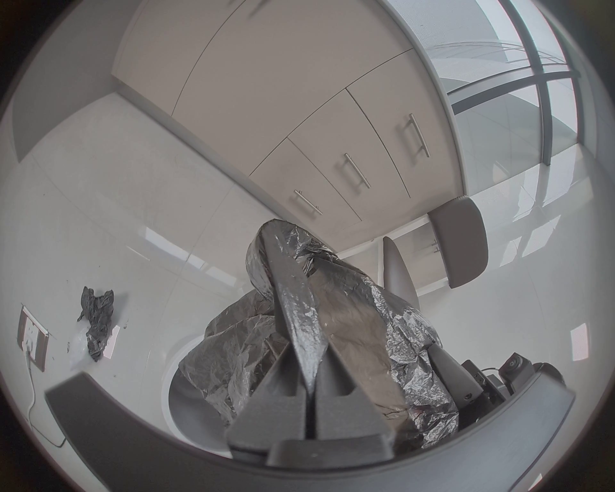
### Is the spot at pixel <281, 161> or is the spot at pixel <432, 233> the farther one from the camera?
The spot at pixel <432, 233>

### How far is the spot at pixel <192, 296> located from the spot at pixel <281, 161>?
Roughly 509 mm

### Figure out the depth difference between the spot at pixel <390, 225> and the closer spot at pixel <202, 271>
Roughly 236 mm

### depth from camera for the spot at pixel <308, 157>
Roughly 502 mm

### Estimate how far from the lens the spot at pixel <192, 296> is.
Roughly 409 mm

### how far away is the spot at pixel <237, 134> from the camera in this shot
Roughly 451 mm

